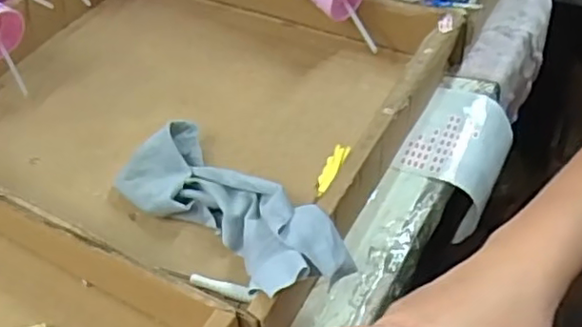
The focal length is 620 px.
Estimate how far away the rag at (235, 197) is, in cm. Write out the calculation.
Endpoints: (141, 144), (334, 281)
Physical span ≈ 16.0 cm
Apparent span = √((334 − 141)² + (281 − 144)²) = 237 px
Distance = focal length × physical span / apparent span = 620 × 16.0 / 237 = 41.9 cm
